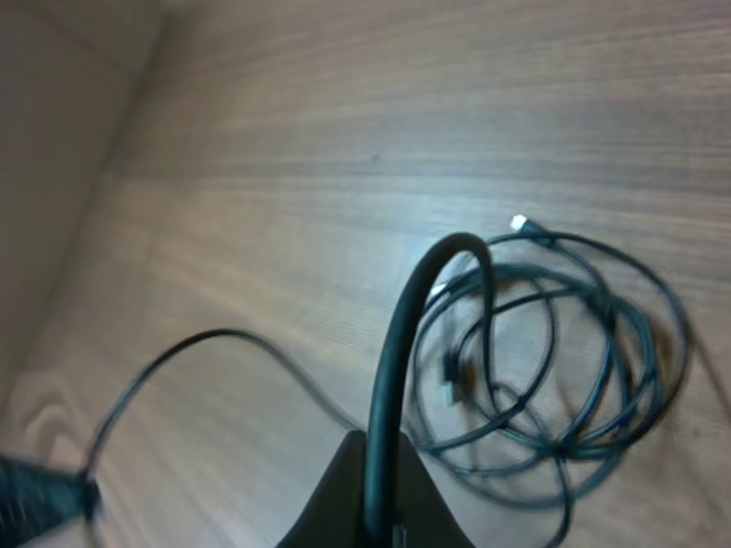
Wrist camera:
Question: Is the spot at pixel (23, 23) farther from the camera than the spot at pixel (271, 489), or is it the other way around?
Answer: The spot at pixel (23, 23).

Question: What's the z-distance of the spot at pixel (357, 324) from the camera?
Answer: 346 millimeters.

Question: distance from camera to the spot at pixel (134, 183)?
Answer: 662 millimeters.

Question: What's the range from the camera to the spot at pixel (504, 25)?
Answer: 339 millimeters.

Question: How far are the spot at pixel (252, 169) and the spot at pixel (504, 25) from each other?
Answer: 266 millimeters.

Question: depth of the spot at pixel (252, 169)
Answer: 489 millimeters.

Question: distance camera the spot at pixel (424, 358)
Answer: 304 millimeters.

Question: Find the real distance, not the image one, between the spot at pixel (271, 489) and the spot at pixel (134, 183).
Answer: 478 millimeters.

